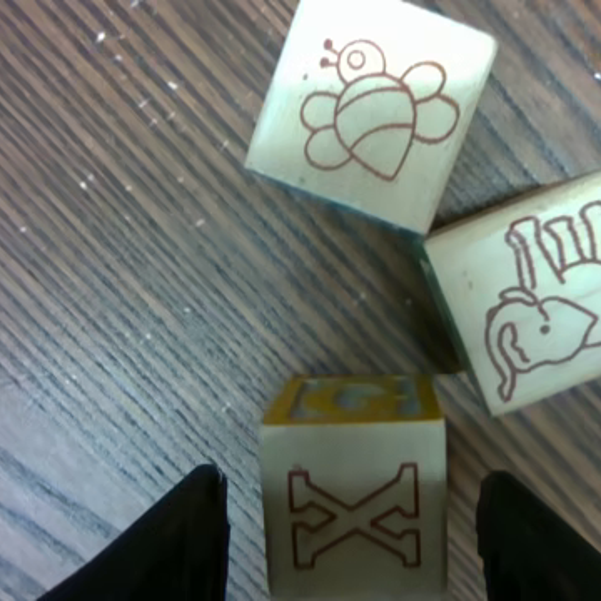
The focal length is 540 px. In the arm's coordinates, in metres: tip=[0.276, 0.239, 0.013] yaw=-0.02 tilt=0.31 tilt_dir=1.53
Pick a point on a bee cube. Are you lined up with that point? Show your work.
Bee cube: pixel (383, 65)
Where the gripper would land: (364, 496)
Offset right in the image ≈ 0.003 m
Offset up in the image ≈ 0.070 m
Image right, in the arm's axes = (cos(yaw), sin(yaw)) = (cos(-0.02), sin(-0.02)) = (1.000, -0.020)
Image up, in the arm's axes = (-sin(yaw), cos(yaw)) = (0.020, 1.000)
Move = offset right × image right + offset up × image up = 0.003 × (1.000, -0.020) + 0.070 × (0.020, 1.000) = (0.004, 0.070) m
Target = tip + move = (0.276, 0.239) + (0.004, 0.070) = (0.280, 0.309) m
Length of the move = √(0.004² + 0.070²) = 0.070 m
Lined up (within 0.02 m)? 0.070 ≥ 0.02, so no
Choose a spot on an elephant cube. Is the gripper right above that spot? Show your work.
Elephant cube: pixel (535, 267)
Where the gripper would land: (364, 496)
Offset right in the image ≈ 0.025 m
Offset up in the image ≈ 0.042 m
Image right, in the arm's axes = (cos(yaw), sin(yaw)) = (cos(-0.02), sin(-0.02)) = (1.000, -0.020)
Image up, in the arm's axes = (-sin(yaw), cos(yaw)) = (0.020, 1.000)
Move = offset right × image right + offset up × image up = 0.025 × (1.000, -0.020) + 0.042 × (0.020, 1.000) = (0.026, 0.042) m
Target = tip + move = (0.276, 0.239) + (0.026, 0.042) = (0.302, 0.281) m
Length of the move = √(0.026² + 0.042²) = 0.049 m
Lined up (within 0.02 m)? 0.049 ≥ 0.02, so no
